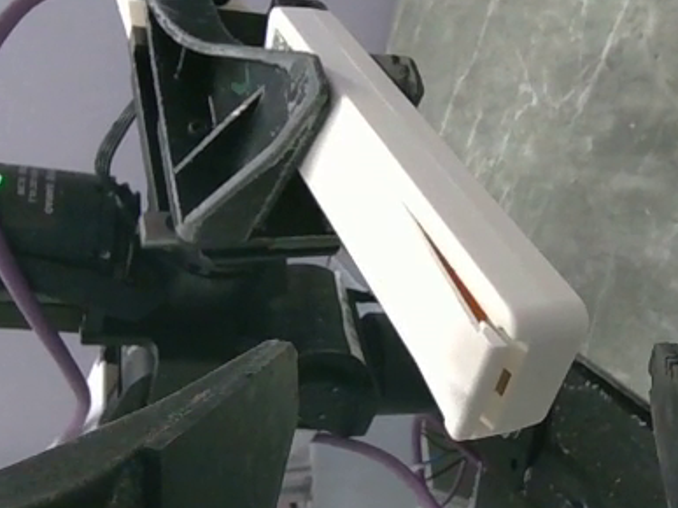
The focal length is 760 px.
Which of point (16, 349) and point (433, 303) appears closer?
point (433, 303)

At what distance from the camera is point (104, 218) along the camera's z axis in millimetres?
336

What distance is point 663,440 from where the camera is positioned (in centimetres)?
12.3

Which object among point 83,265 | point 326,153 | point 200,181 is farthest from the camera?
point 83,265

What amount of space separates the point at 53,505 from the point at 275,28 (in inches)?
7.36

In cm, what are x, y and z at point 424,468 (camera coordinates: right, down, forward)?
(6.0, 14.9, 52.6)

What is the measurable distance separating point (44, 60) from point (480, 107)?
352 mm

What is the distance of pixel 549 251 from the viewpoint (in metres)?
0.407

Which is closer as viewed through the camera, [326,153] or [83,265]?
[326,153]

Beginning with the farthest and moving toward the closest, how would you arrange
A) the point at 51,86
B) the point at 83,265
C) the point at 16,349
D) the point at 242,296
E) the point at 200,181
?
the point at 16,349, the point at 51,86, the point at 242,296, the point at 83,265, the point at 200,181

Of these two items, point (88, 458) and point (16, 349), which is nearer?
point (88, 458)

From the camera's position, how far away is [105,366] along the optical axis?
1.383 feet

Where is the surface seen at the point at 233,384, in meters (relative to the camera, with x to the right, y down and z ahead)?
(-0.015, 0.020, 0.121)

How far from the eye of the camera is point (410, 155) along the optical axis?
178 millimetres

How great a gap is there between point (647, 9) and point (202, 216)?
0.234 metres

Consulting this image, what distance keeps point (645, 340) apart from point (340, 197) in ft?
0.639

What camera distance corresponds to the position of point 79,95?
2.154 feet

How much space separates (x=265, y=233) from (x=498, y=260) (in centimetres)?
12.6

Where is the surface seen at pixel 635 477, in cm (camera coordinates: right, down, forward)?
(13.4, 10.2, 32.6)

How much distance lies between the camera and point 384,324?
447 mm

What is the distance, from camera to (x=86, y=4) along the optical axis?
639 mm

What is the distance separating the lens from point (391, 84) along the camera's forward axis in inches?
8.17

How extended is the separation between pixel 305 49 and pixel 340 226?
5.4 cm
